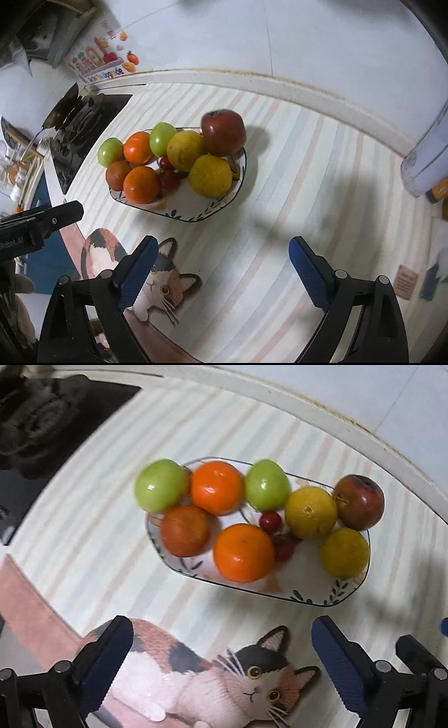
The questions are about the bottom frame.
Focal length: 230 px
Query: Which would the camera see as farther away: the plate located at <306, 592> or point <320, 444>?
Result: point <320, 444>
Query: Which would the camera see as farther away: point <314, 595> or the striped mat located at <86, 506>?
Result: the striped mat located at <86, 506>
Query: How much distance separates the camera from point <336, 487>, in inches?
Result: roughly 9.8 in
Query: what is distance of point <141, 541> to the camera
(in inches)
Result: roughly 11.1 in
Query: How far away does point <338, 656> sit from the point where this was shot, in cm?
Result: roughly 8.4 cm
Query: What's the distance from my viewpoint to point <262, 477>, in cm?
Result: roughly 24.8 cm
